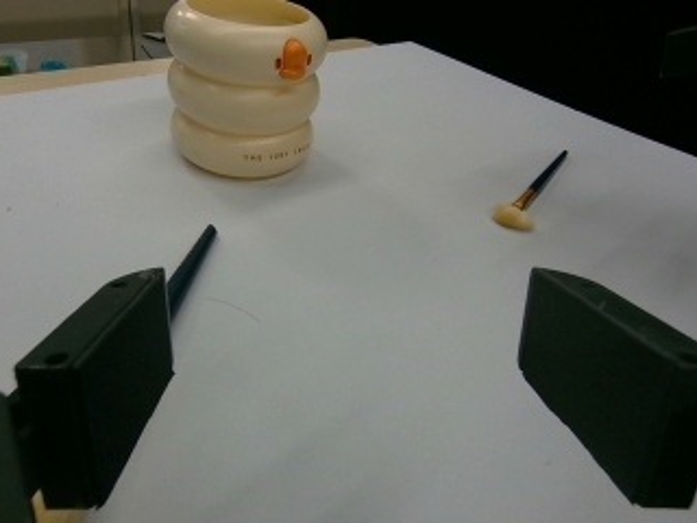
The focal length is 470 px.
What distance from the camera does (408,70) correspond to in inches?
22.76

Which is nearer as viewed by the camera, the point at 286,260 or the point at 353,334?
the point at 353,334

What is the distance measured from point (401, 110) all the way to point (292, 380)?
347mm

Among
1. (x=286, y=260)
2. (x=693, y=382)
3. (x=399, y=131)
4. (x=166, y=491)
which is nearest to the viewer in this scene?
(x=693, y=382)

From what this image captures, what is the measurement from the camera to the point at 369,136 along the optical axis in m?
0.41

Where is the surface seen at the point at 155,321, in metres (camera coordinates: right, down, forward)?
(-0.036, 0.011, 0.086)

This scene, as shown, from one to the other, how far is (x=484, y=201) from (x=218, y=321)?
23.4 cm

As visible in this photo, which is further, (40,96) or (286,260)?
(40,96)

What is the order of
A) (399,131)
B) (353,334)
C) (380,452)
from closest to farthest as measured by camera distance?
(380,452)
(353,334)
(399,131)

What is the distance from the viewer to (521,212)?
0.35 m

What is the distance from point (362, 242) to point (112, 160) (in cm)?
17.5

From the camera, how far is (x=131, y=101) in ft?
1.22

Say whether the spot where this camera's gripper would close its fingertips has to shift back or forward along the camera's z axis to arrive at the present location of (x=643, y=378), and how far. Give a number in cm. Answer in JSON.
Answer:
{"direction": "back", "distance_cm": 3.9}

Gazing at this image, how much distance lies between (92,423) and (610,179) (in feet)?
1.59

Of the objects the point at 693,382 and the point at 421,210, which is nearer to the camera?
the point at 693,382

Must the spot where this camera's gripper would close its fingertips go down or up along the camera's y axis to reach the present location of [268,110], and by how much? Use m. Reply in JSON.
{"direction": "up", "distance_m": 0.101}

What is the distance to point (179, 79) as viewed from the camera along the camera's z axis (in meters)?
0.28

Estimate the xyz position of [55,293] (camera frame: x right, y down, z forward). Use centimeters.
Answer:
(-13.7, 1.5, 21.0)

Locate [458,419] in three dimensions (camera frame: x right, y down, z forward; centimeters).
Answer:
(4.8, 6.9, 21.1)

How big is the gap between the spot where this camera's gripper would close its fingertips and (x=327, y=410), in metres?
0.10

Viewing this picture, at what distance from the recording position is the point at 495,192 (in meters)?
0.38

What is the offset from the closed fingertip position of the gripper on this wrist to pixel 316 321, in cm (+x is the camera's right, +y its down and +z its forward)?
(-1.6, 2.2, 12.2)

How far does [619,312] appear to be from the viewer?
8.3cm

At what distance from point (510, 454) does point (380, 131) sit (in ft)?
0.98

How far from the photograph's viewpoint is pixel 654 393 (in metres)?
0.07

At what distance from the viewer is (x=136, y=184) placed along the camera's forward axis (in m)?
0.29

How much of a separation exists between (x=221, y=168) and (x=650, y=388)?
278mm
